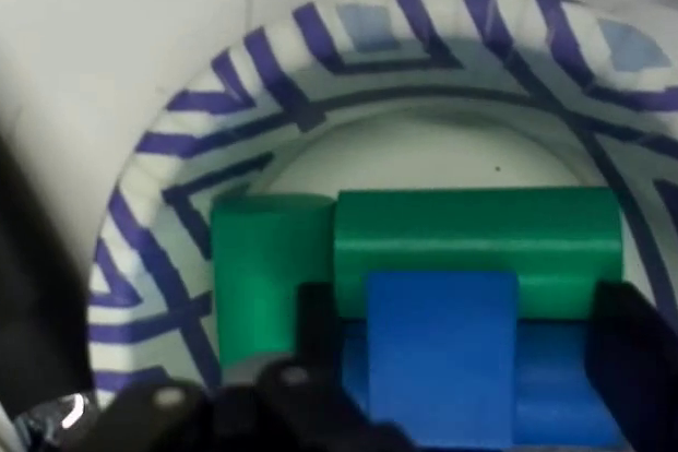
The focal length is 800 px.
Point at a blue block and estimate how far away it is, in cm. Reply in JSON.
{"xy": [440, 312], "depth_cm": 15.1}
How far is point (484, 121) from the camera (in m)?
0.19
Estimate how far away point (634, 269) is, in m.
0.18
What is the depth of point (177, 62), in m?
0.20
